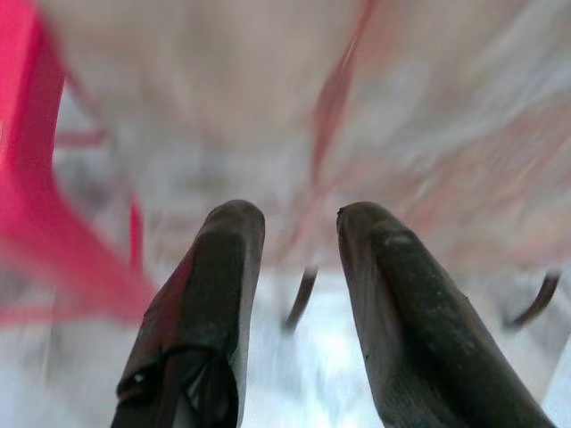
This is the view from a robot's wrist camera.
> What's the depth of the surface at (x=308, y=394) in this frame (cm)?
~65.3 cm.
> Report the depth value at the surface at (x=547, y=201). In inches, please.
~12.0 in.
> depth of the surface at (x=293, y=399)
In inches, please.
~25.5 in.
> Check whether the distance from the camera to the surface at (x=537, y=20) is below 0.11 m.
No.
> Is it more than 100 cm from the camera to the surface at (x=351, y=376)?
No.
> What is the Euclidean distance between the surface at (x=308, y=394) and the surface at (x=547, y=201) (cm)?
~51.9 cm.
